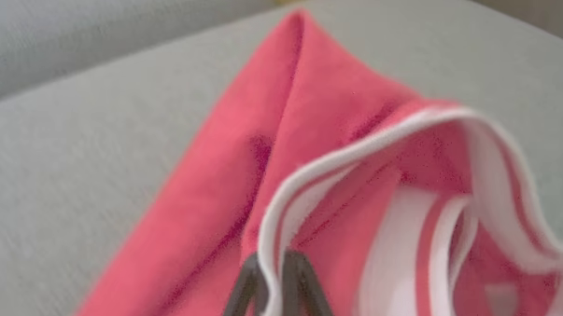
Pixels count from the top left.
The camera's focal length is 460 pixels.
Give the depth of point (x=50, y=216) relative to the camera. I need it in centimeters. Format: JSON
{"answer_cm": 21.4}

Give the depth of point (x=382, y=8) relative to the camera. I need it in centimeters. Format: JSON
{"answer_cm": 48.8}

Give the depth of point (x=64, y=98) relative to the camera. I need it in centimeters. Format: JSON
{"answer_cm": 30.8}

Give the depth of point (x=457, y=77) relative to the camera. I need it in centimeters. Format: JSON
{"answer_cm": 38.5}

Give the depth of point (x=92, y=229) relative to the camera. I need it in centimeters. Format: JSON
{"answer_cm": 20.9}

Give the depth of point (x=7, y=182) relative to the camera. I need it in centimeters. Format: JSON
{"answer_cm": 23.2}

